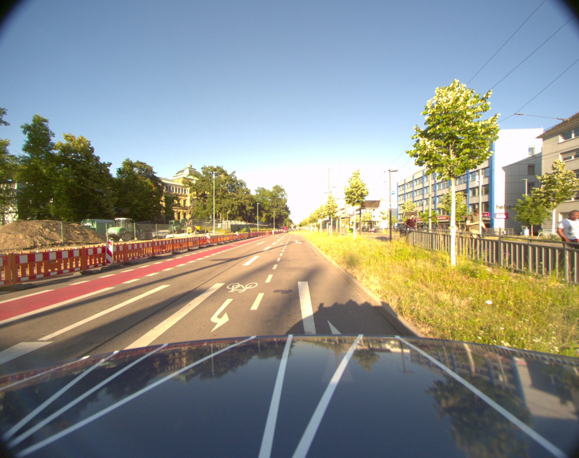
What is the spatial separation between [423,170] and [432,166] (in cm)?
43

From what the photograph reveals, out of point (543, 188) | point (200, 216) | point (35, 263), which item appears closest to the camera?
point (35, 263)

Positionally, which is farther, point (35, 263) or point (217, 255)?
point (217, 255)

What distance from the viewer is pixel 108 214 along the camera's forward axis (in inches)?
1515

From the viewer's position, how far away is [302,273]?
7.63 m

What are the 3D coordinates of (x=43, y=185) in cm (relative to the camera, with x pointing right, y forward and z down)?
(-3612, 3087, -639)

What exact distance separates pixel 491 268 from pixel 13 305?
12808 millimetres

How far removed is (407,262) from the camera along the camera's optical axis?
7.60 metres

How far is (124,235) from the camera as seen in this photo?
23253 mm

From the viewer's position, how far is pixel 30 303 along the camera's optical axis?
17.7ft

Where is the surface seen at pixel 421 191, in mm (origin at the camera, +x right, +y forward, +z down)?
(38895, 61041, -10895)

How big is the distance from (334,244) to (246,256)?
7230mm

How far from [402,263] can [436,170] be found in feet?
10.9

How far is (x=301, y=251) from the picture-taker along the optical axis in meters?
14.5

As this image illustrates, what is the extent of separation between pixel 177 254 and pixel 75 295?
927cm

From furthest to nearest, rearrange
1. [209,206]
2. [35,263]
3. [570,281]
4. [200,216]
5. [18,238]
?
[200,216] → [209,206] → [18,238] → [35,263] → [570,281]

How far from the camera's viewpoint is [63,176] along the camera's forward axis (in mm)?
31674

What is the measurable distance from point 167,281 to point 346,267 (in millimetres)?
6333

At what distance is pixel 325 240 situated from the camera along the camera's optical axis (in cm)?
2189

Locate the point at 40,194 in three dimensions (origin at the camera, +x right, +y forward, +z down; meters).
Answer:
(-35.99, 30.40, -5.04)

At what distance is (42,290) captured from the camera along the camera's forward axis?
662cm

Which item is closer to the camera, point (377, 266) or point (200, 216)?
point (377, 266)
